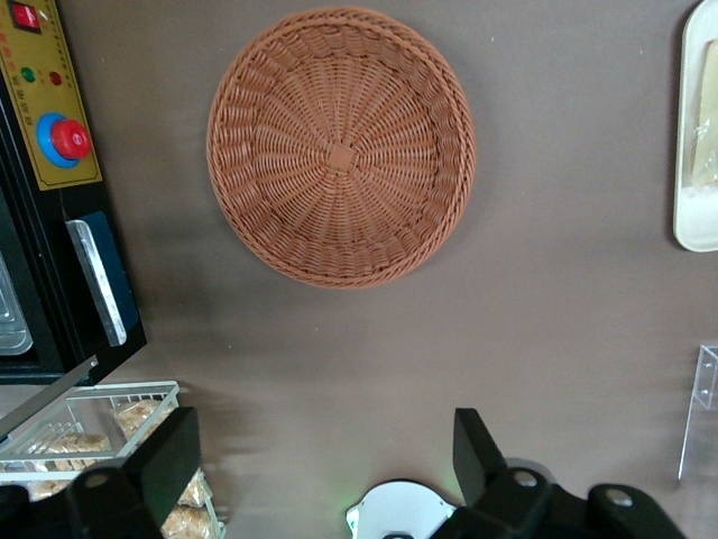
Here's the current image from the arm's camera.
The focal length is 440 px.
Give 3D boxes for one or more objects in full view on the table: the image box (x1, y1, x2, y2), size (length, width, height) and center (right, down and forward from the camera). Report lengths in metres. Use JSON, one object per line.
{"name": "round wicker basket", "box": [208, 8, 476, 287], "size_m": [0.281, 0.279, 0.058], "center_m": [-0.022, -0.125, 0.491]}

